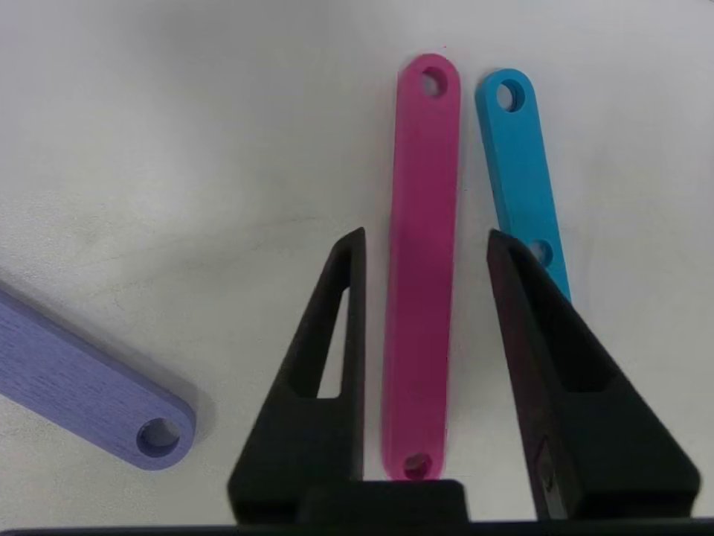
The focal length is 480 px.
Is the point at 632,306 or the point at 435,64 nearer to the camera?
the point at 435,64

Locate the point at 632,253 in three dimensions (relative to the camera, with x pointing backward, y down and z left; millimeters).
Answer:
(-167, -5, -101)

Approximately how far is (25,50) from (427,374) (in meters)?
0.134

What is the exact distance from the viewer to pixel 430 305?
0.139m

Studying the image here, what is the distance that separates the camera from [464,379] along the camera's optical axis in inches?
6.06

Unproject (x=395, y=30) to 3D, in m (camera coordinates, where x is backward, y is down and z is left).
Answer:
(-0.145, -0.072, -0.012)

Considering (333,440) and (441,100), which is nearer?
(333,440)

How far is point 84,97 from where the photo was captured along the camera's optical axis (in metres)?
0.127

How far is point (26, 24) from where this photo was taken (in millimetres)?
124

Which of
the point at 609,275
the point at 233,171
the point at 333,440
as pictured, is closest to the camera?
the point at 333,440

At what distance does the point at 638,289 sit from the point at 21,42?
0.663ft

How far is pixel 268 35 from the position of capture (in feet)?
0.449

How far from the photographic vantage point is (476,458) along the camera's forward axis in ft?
0.511

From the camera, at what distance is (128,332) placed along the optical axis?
5.19 inches

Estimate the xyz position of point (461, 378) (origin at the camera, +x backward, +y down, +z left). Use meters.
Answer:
(-0.154, 0.036, -0.034)

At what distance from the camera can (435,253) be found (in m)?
0.139

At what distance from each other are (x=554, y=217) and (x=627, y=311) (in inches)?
1.97

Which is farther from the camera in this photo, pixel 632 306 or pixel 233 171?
pixel 632 306

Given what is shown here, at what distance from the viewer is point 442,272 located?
140mm

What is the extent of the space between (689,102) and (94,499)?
234 millimetres

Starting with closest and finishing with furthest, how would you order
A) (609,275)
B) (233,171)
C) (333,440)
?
(333,440), (233,171), (609,275)

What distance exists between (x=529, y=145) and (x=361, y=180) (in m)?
0.055

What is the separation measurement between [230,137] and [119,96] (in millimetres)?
29
